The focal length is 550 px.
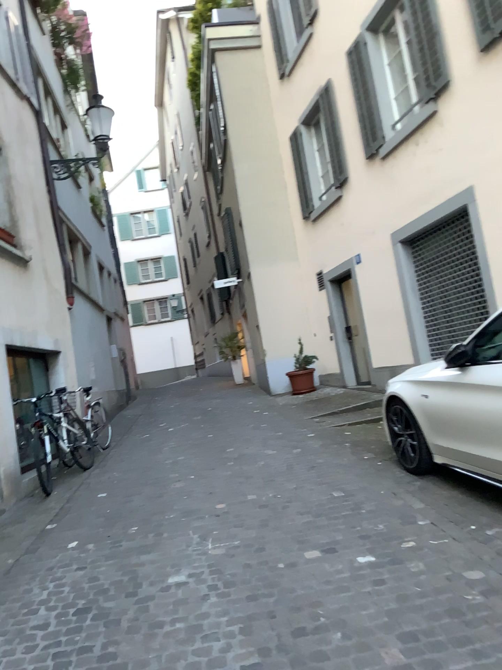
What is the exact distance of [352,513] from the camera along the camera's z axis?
387 cm

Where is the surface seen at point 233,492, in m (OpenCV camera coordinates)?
(-0.15, 1.42, 4.78)

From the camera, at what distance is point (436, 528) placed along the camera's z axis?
134 inches

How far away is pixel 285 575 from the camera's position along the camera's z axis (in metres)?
3.05

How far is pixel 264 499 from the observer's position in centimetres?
445

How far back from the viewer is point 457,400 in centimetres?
364

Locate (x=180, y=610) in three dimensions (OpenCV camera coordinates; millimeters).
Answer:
(-355, 1440, 2830)

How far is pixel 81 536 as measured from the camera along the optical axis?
163 inches

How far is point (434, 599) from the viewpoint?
2.61m

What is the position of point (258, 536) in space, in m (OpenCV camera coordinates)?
(0.06, 1.39, 3.68)

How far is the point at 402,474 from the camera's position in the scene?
4578 millimetres

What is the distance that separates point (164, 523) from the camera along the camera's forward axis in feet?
13.8

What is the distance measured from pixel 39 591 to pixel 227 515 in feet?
4.63

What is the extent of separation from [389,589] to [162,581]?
1.29 m
